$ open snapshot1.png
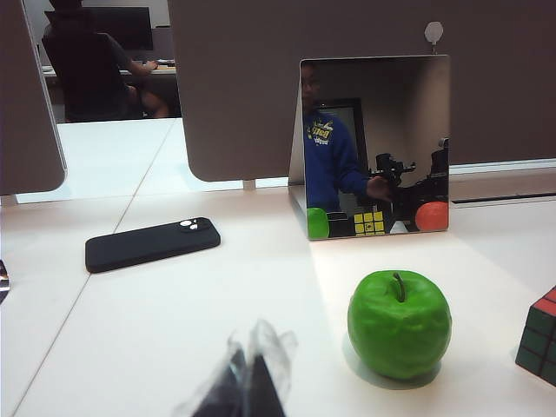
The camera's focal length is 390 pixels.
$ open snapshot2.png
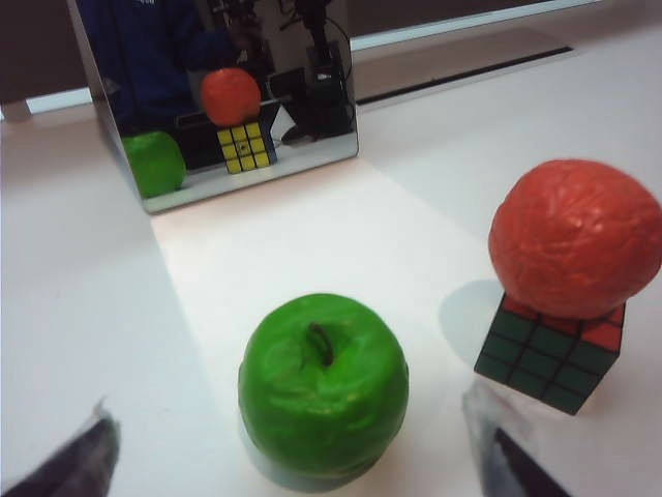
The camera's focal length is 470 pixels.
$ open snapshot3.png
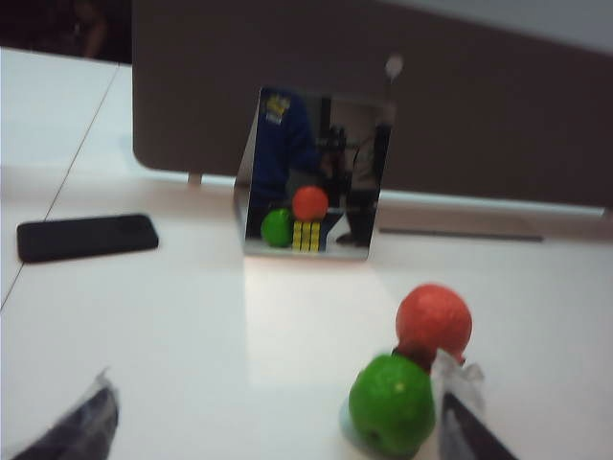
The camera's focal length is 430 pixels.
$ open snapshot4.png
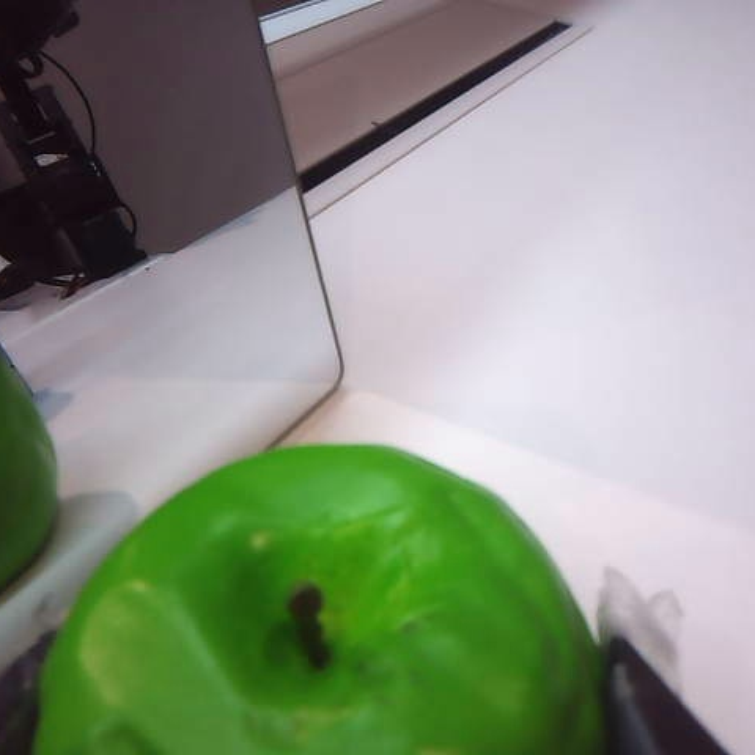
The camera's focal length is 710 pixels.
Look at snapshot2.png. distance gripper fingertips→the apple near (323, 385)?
10.0 cm

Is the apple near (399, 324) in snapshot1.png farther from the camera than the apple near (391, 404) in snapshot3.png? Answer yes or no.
no

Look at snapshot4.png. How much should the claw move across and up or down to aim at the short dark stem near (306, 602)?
left: 0.2 cm, up: 1.0 cm

